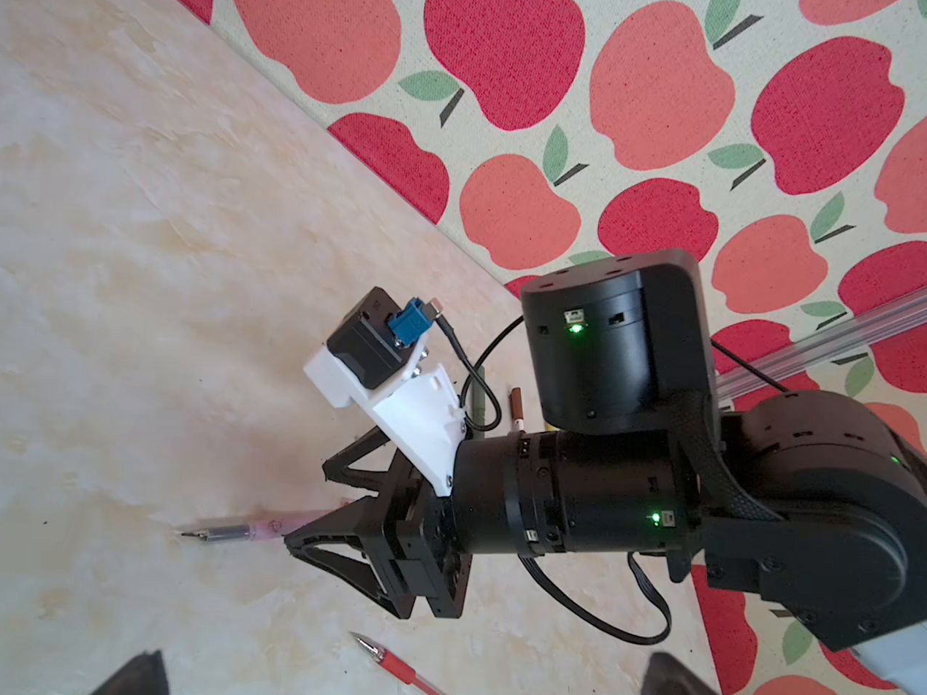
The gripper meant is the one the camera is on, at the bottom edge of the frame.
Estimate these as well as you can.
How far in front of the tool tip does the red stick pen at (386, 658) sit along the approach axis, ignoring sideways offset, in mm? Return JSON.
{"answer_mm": 167}
